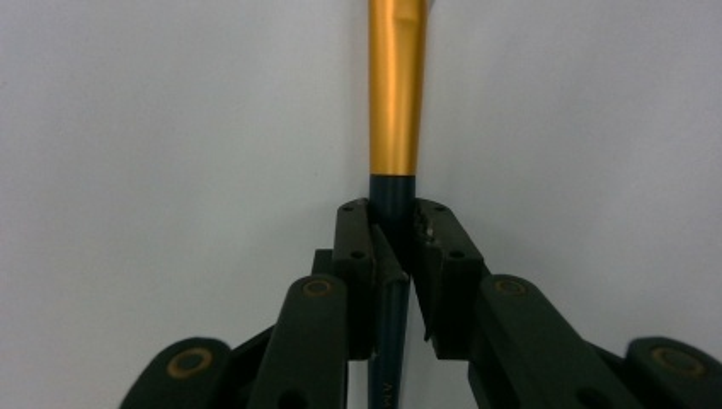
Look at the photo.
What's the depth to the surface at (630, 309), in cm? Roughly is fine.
12 cm from the camera.

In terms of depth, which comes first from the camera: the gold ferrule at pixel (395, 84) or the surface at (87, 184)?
The nearer one is the gold ferrule at pixel (395, 84).

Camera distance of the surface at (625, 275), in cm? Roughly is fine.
12 cm from the camera.

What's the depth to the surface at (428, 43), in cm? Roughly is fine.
I'd estimate 11 cm.

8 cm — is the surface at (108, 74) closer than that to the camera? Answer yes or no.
No

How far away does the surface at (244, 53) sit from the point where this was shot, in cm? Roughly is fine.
Its depth is about 11 cm.

